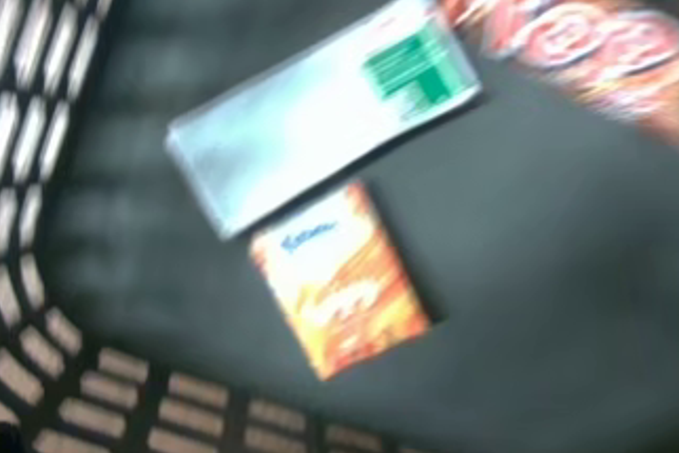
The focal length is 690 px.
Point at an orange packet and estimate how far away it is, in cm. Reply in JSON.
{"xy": [327, 260], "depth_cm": 30.1}
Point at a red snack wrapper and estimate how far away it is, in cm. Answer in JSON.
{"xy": [528, 3], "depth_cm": 29.8}
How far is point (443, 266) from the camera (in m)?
0.332
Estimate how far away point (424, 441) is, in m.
0.332
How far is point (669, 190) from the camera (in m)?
0.345
